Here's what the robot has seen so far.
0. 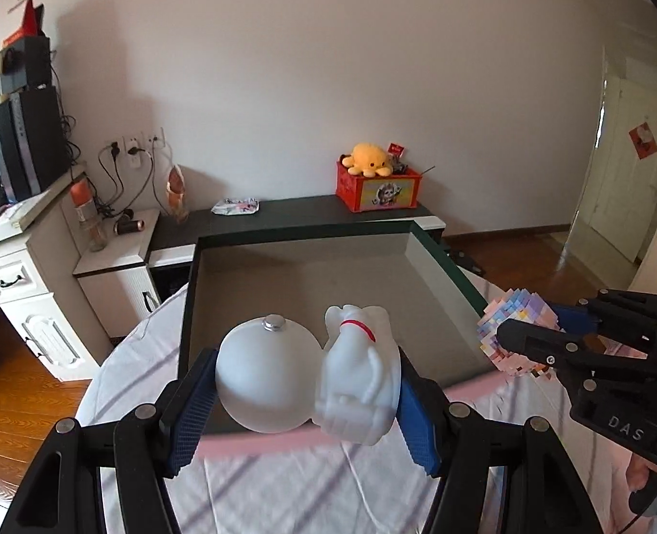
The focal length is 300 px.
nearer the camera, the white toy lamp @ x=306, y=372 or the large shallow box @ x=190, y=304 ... The white toy lamp.
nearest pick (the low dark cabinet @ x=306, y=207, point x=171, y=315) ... Point x=171, y=315.
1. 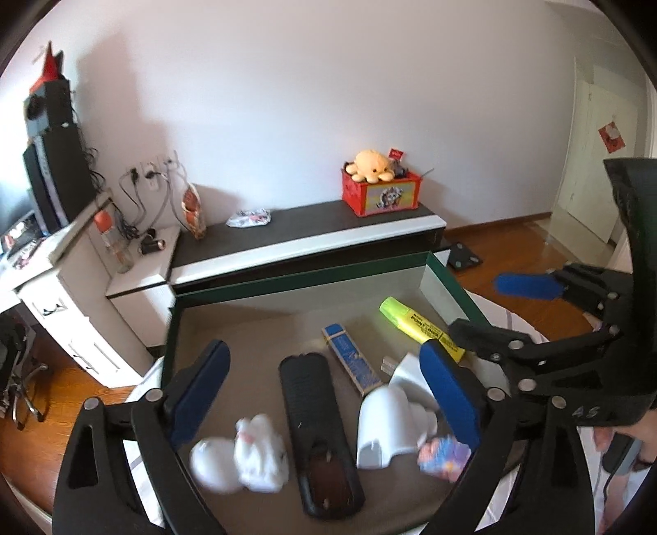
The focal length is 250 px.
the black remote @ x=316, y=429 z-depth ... 6.6 inches.
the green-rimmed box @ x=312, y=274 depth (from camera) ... 9.8 inches.
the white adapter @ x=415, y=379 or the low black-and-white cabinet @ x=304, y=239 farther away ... The low black-and-white cabinet.
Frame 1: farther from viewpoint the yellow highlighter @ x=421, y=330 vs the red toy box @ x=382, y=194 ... The red toy box.
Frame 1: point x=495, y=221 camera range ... 69.5 inches.
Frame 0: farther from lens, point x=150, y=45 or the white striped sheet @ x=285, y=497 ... Point x=150, y=45.
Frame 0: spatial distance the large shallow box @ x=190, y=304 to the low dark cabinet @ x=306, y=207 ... 40.1 inches.
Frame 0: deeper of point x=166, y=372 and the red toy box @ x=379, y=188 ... The red toy box @ x=379, y=188.
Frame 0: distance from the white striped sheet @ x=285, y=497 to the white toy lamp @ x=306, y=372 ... 6.0 inches.
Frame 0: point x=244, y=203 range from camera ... 47.0 inches.
